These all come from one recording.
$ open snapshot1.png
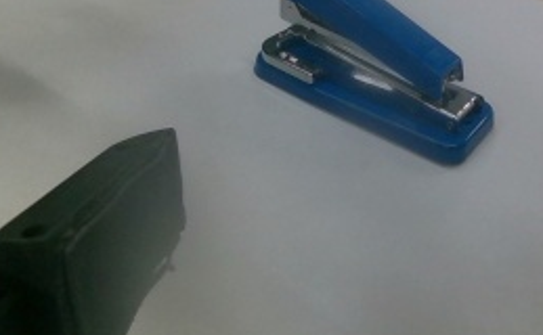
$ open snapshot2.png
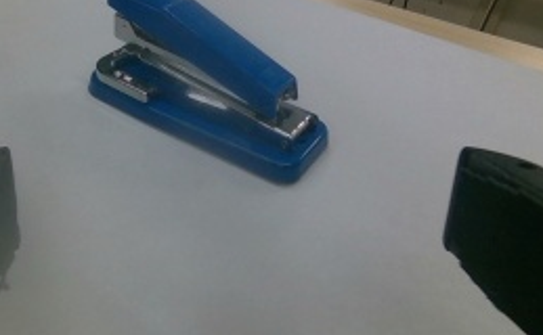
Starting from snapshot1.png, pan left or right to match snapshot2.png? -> Right
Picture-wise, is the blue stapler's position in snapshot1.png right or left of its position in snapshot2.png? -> Right
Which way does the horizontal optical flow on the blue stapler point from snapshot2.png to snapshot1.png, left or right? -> Right
